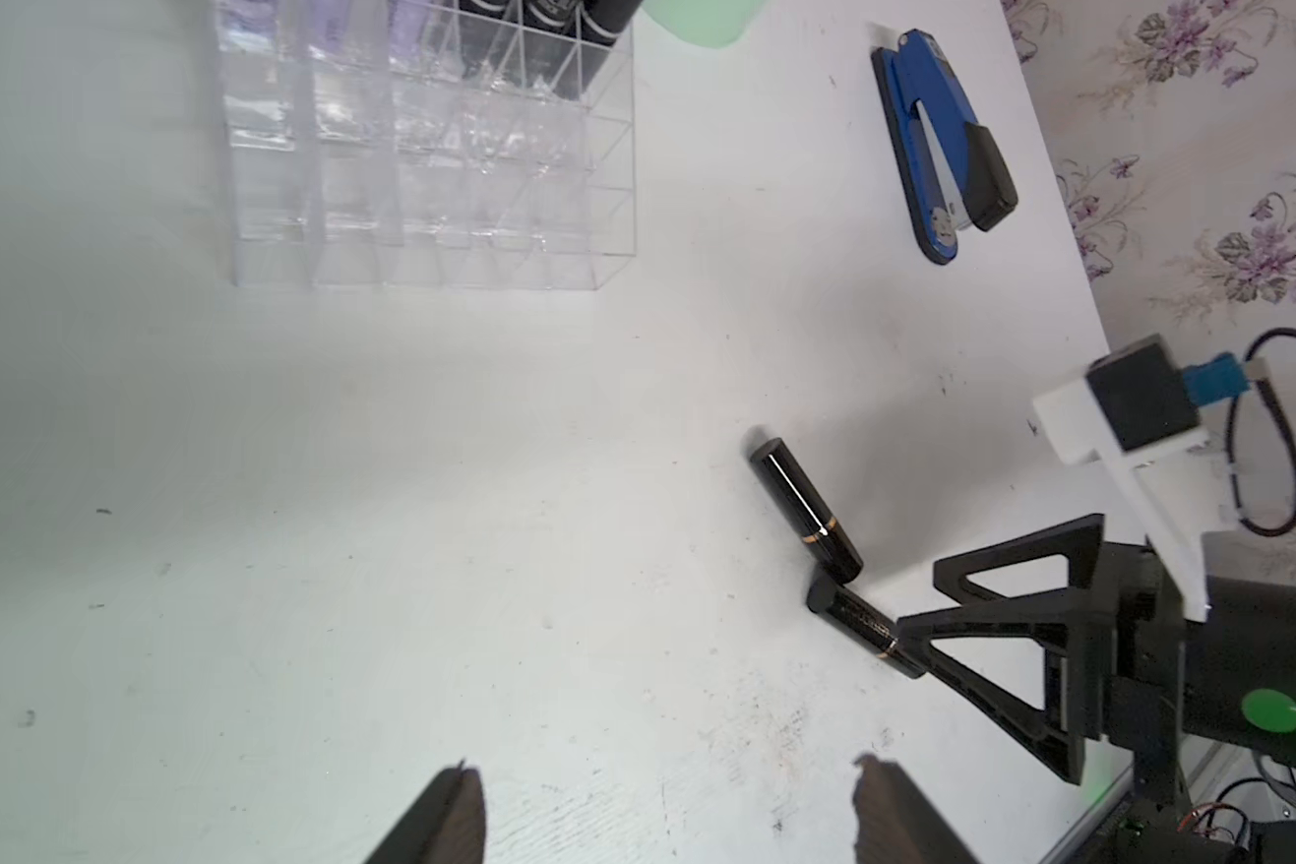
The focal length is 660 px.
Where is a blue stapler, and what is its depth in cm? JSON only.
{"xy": [958, 189], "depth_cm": 45.5}
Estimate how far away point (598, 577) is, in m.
0.28
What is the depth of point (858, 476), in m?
0.39
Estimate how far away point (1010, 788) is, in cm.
40.1
